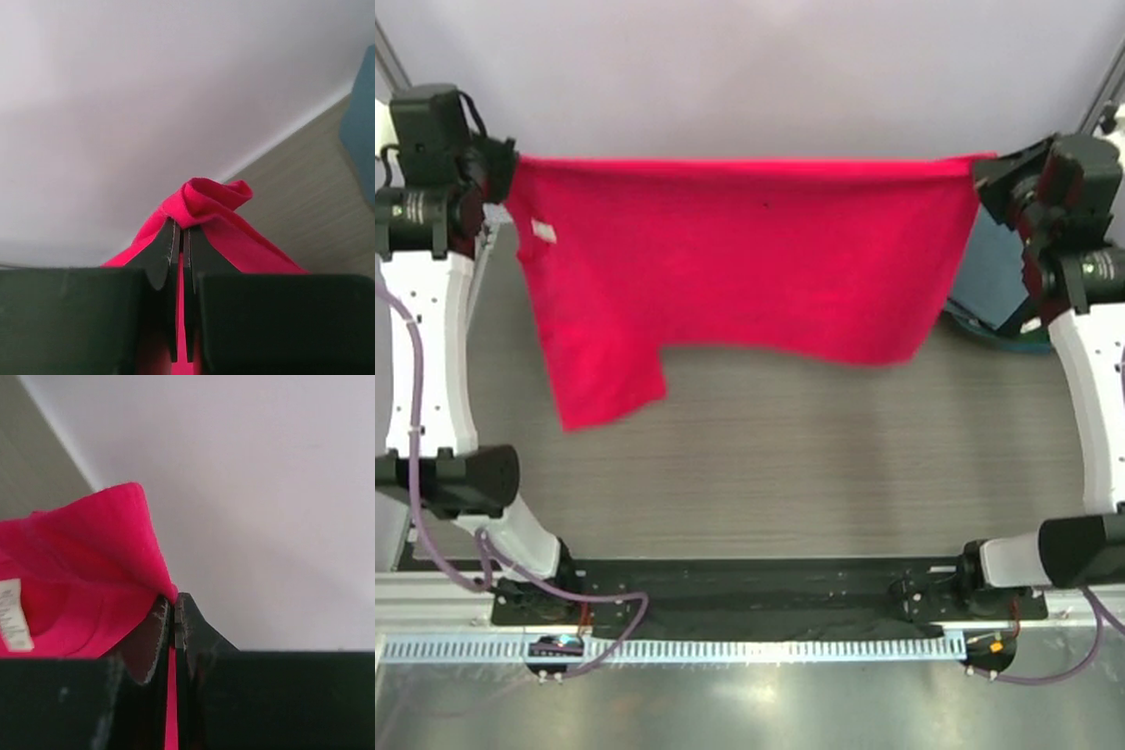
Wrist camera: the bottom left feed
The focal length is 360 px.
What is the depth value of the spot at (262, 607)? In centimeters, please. 69 cm
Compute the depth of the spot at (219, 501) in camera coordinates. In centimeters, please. 55 cm
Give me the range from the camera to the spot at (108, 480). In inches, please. 25 in
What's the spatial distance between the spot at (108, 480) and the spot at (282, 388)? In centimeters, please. 35 cm
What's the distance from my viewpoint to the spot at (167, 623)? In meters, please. 0.11 m
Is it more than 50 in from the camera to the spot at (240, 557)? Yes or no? no
